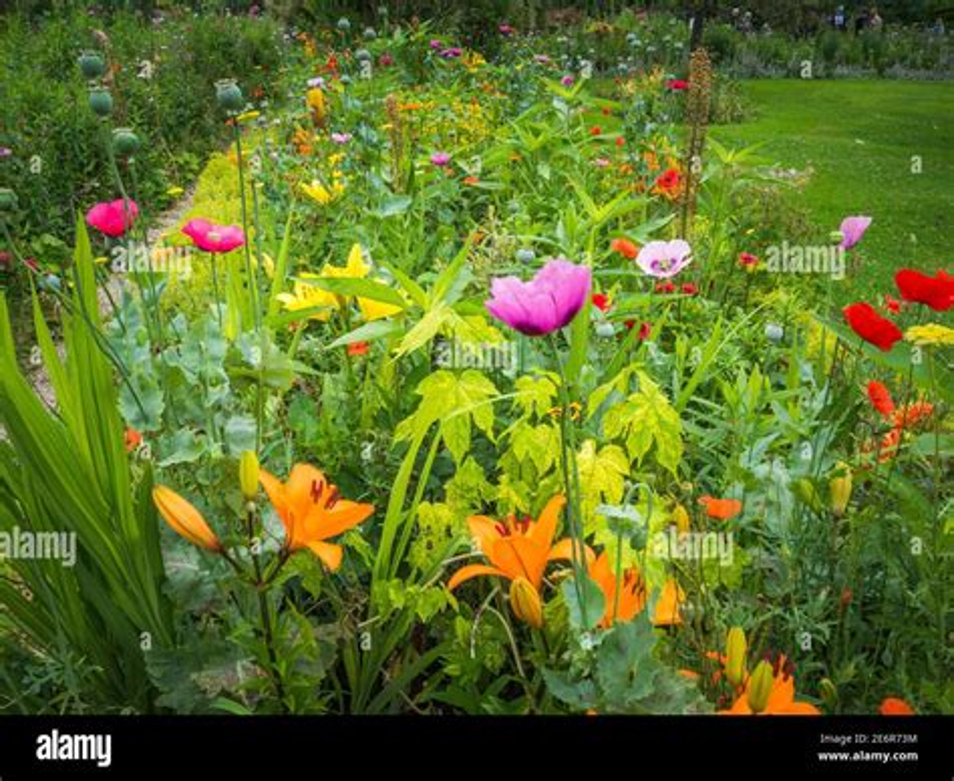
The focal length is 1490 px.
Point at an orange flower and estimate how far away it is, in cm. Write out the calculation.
Pixel: (518, 546)
Edges: (449, 580), (568, 538)
Size in pixels = √((568 - 449)² + (580 - 538)²) = 126 px
Actual size ≈ 13.1 cm
Distance = focal length × actual size / size in pixels = 1490 × 13.1 / 126 = 154.9 cm
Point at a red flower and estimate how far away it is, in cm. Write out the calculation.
Pixel: (872, 327)
Edges: (846, 306), (896, 341)
Size in pixels = √((896 - 846)² + (341 - 306)²) = 61 px
Actual size ≈ 7.0 cm
Distance = focal length × actual size / size in pixels = 1490 × 7.0 / 61 = 171.0 cm
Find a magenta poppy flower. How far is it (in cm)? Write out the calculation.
Pixel: (542, 298)
Edges: (488, 310), (590, 282)
Size in pixels = √((590 - 488)² + (310 - 282)²) = 106 px
Actual size ≈ 9.9 cm
Distance = focal length × actual size / size in pixels = 1490 × 9.9 / 106 = 139.2 cm
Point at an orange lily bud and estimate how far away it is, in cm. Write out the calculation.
Pixel: (184, 518)
Edges: (153, 490), (220, 550)
Size in pixels = √((220 - 153)² + (550 - 490)²) = 90 px
Actual size ≈ 8.7 cm
Distance = focal length × actual size / size in pixels = 1490 × 8.7 / 90 = 144.0 cm
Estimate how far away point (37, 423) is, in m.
1.645
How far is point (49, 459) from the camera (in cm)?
164.2
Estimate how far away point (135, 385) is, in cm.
173.8
